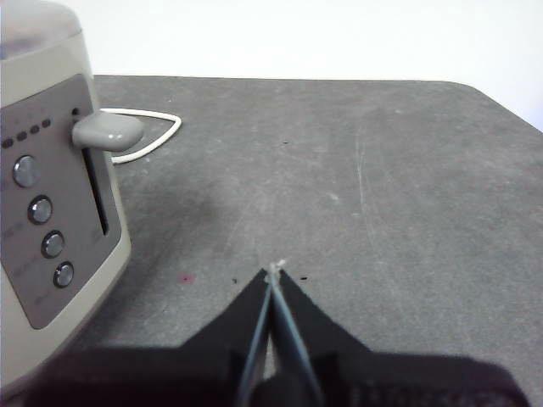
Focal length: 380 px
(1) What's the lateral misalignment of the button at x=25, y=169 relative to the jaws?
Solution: 111mm to the left
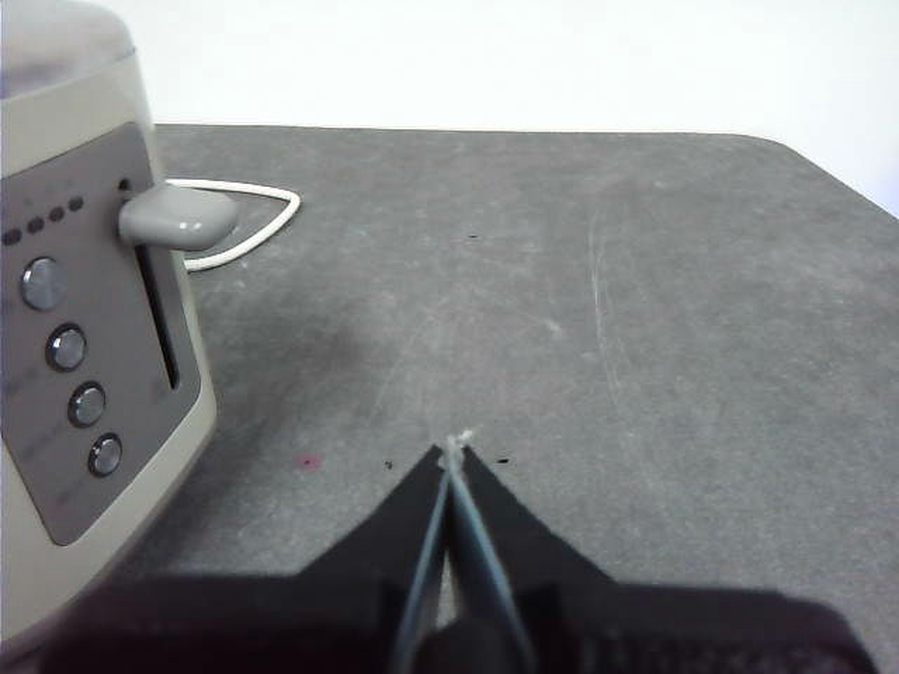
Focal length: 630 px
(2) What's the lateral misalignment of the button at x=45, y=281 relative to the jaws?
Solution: 111mm to the left
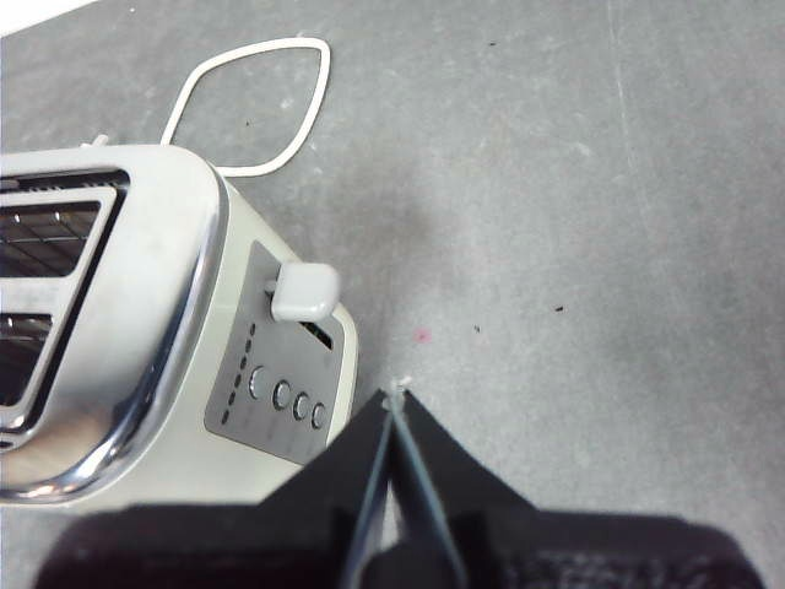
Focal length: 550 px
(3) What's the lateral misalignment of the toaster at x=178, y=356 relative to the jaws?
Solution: 81mm to the left
